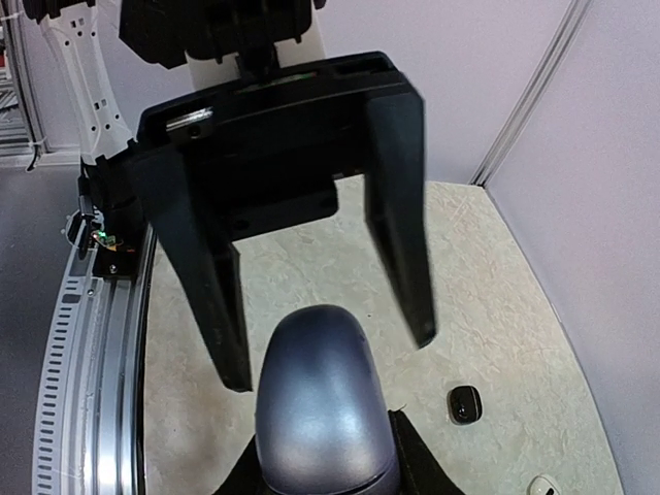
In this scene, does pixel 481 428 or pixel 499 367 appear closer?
pixel 481 428

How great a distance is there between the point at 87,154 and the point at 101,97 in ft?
0.229

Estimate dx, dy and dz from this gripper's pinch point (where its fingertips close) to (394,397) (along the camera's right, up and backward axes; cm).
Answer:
(8.0, -14.3, -32.9)

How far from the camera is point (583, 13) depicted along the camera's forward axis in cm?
47.5

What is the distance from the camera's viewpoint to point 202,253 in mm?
99

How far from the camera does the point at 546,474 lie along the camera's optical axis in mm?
364

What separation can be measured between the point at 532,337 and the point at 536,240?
0.779ft

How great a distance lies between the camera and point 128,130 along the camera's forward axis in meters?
0.368

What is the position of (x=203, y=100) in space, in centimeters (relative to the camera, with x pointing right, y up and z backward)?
(-4.8, 5.5, -11.9)

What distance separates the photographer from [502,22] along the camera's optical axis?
52.6 cm

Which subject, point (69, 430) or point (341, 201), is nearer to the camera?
point (69, 430)

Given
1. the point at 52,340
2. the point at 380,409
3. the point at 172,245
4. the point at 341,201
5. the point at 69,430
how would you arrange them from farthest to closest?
the point at 341,201 → the point at 52,340 → the point at 69,430 → the point at 172,245 → the point at 380,409

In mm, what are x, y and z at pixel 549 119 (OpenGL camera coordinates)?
(466, 272, -621)

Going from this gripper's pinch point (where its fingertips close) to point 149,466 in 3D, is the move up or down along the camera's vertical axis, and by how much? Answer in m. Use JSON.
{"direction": "down", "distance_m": 0.186}

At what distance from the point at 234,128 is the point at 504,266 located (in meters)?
0.655

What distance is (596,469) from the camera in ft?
1.265

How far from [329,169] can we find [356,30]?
507 millimetres

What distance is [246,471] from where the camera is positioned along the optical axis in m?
0.063

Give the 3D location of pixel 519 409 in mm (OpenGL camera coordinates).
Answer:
(285, -248, -442)

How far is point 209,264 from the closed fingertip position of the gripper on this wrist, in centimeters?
6.0

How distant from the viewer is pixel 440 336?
500mm

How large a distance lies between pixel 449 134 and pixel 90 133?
2.262 ft

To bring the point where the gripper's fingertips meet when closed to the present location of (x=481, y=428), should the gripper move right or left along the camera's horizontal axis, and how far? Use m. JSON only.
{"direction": "right", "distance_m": 0.206}

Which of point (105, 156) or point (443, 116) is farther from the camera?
point (443, 116)

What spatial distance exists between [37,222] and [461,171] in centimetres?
91.6

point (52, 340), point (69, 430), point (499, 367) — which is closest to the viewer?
point (69, 430)

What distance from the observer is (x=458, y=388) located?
433mm
